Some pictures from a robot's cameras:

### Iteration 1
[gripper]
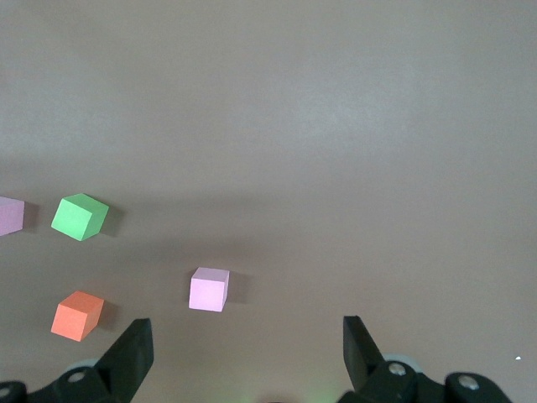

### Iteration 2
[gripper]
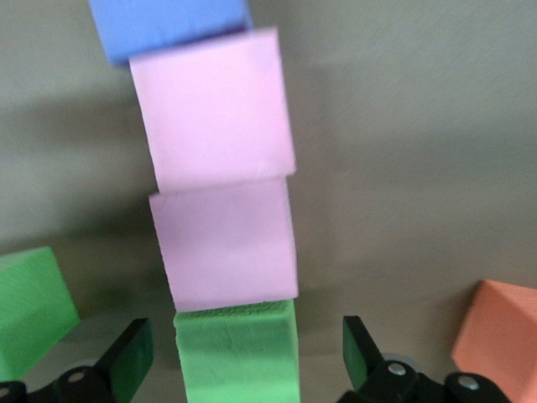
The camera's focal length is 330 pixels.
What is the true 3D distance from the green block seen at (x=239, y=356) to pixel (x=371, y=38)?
18.7cm
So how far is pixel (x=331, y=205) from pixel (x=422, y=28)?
11.3cm
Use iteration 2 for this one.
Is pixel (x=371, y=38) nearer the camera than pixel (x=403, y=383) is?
No
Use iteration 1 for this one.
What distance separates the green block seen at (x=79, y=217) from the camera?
58.9cm
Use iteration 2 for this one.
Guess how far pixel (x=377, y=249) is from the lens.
21.1cm
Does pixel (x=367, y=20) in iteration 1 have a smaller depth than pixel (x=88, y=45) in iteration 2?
No
